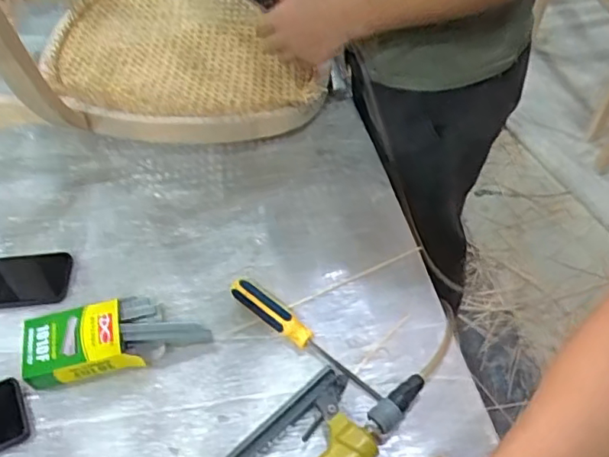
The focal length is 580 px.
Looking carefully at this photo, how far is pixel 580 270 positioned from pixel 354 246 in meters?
1.079

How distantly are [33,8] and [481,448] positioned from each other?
3.148ft

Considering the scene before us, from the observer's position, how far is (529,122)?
6.077 ft

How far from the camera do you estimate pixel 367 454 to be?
1.879 ft

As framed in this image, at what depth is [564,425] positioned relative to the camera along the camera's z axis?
1.279ft

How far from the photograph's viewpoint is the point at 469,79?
74.2 cm

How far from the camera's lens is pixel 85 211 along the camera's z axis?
2.621 feet

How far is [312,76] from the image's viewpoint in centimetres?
89.8

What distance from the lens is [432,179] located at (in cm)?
85.8

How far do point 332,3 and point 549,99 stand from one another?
5.088 feet

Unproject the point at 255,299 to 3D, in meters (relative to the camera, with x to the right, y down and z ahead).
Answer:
(-0.057, 0.082, 0.673)

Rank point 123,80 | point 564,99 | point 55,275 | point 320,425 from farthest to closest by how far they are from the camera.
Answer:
1. point 564,99
2. point 123,80
3. point 55,275
4. point 320,425

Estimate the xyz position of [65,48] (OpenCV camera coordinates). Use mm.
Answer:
(-358, -269, 866)

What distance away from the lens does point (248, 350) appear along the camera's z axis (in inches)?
26.40

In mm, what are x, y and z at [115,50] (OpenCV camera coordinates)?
(-290, -274, 890)

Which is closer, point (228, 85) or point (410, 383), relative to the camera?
point (410, 383)

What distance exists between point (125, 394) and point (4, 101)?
42.0cm

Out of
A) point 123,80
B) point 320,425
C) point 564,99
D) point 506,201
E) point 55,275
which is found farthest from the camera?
point 564,99

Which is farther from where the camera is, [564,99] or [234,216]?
[564,99]

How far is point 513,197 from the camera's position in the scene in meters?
1.735

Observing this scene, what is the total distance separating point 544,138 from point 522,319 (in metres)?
0.653

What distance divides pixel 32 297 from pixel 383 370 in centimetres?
43.8

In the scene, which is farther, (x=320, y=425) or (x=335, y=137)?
(x=335, y=137)
